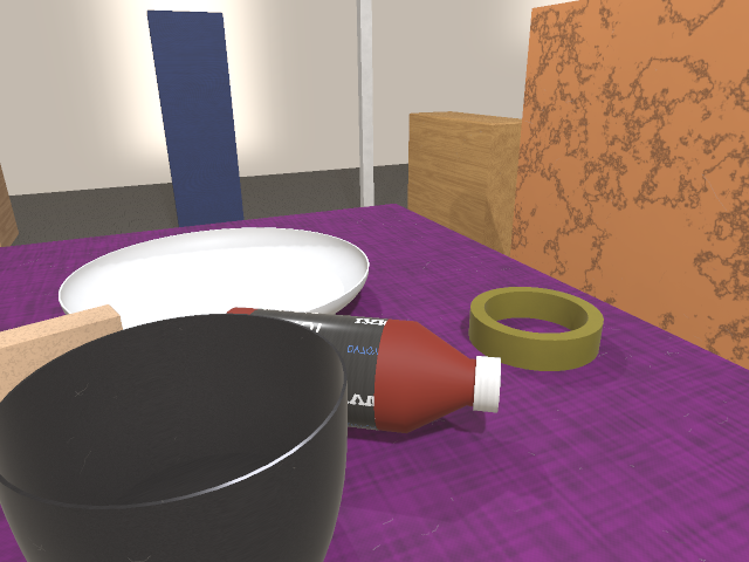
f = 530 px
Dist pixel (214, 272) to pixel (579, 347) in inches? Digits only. 13.8
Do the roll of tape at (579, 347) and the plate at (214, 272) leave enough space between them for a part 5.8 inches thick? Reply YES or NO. NO
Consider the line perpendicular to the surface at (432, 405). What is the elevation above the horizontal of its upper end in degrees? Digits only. 6
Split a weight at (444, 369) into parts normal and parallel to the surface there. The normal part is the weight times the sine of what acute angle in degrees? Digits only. 39
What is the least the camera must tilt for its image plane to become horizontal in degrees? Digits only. 69
